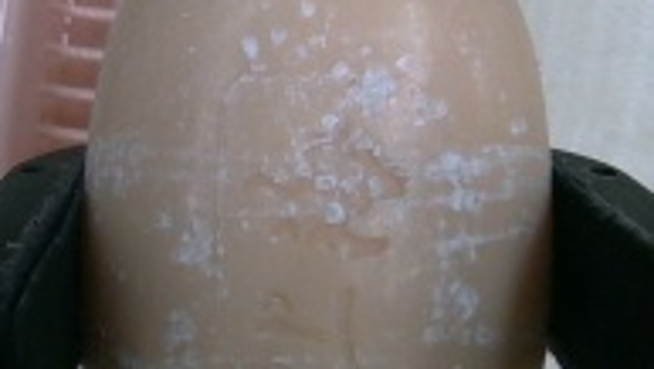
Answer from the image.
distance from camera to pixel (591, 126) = 190 mm
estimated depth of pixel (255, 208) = 73 mm
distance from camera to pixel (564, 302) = 91 mm
